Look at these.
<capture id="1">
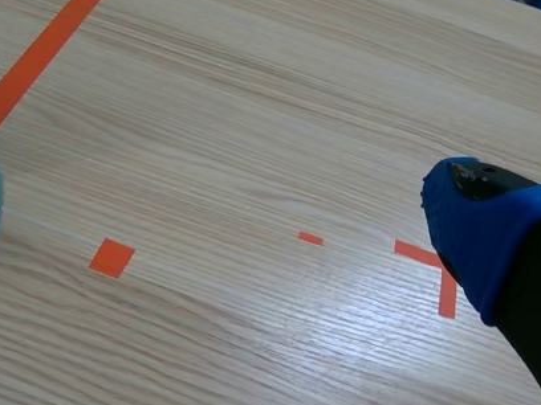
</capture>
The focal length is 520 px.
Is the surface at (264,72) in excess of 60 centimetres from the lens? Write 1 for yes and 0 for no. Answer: 0
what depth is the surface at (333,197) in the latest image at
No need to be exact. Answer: 35 centimetres.
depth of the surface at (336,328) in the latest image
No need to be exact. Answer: 30 centimetres.
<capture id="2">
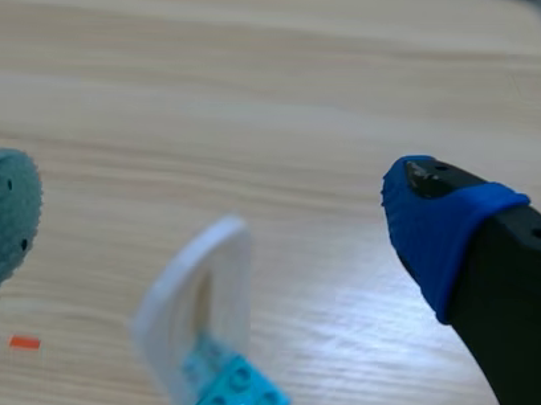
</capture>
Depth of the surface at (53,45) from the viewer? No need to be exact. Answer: 38 centimetres.
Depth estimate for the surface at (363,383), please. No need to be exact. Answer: 26 centimetres.
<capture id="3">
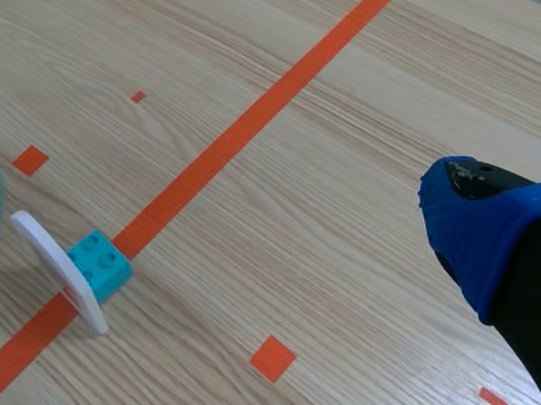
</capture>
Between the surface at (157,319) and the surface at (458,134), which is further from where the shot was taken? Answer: The surface at (458,134).
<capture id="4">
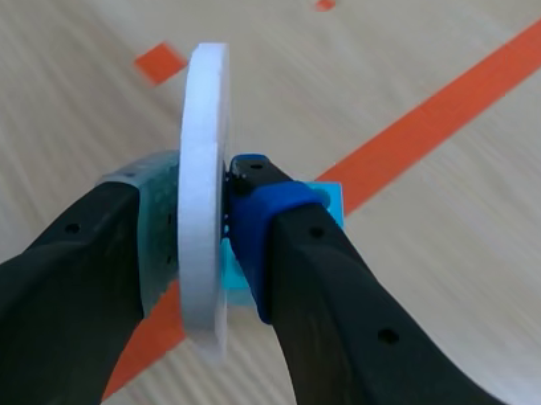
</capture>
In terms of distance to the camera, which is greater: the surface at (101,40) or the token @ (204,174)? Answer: The surface at (101,40).
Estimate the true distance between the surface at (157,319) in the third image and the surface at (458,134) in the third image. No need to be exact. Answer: 24 centimetres.
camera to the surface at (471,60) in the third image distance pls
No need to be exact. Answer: 41 centimetres.
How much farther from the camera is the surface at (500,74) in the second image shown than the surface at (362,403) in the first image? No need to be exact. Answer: 9 centimetres.
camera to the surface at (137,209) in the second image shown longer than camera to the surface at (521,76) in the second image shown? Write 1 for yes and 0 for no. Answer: 0
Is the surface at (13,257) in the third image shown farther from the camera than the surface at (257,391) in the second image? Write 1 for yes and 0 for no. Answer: 1
